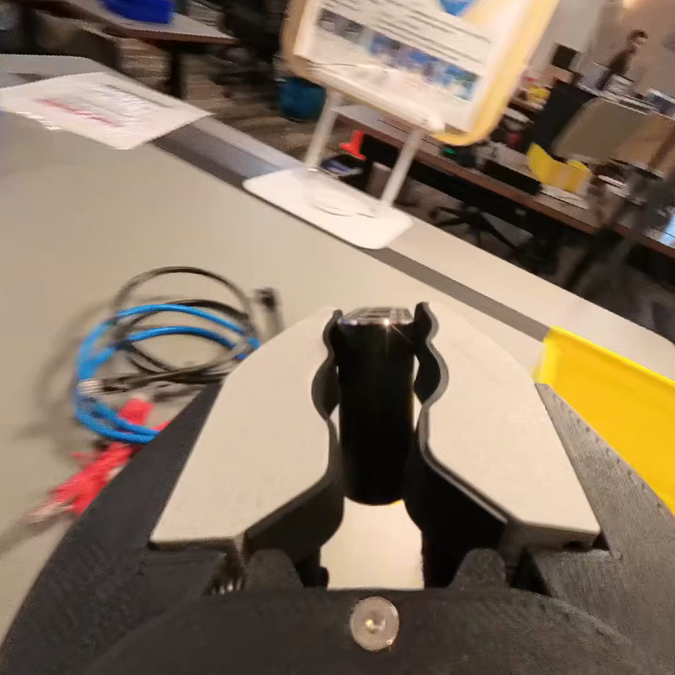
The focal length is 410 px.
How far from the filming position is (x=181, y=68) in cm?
249.9

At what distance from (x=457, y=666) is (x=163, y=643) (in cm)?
3.4

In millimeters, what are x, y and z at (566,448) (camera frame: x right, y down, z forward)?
(44, 21, 73)

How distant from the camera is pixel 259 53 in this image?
3.815m

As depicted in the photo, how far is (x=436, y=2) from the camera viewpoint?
0.511 m

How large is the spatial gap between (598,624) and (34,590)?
76 mm

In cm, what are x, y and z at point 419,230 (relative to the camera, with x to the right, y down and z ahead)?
(14.3, -17.9, 67.0)

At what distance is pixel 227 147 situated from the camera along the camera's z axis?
73.1 centimetres

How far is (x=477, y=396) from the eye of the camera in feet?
0.284

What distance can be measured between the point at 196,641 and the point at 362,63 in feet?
2.213

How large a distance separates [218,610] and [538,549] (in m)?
0.045

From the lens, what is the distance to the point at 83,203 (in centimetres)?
50.4

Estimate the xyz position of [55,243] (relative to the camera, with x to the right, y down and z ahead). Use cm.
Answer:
(-26.8, -9.2, 44.0)

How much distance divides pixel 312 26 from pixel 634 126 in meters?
1.558

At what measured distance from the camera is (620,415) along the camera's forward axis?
0.341 meters

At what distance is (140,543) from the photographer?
6.6 centimetres

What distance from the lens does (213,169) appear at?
2.133 ft
